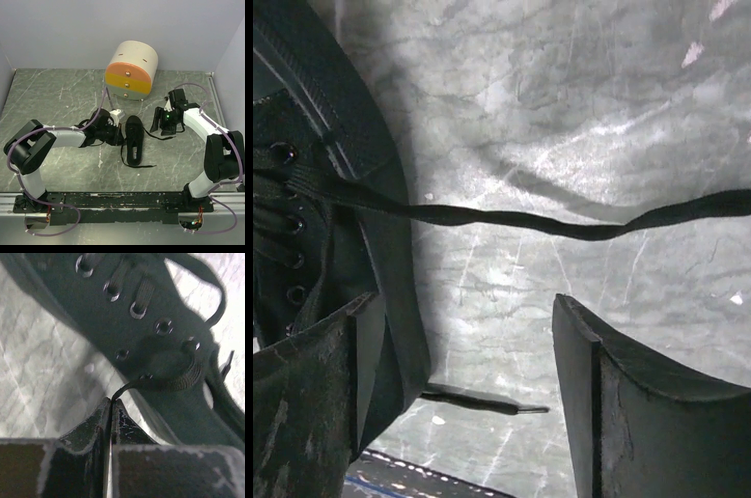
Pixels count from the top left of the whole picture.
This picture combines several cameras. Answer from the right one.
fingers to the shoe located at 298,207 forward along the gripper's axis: 4.8 centimetres
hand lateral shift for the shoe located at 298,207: 7.1 centimetres left
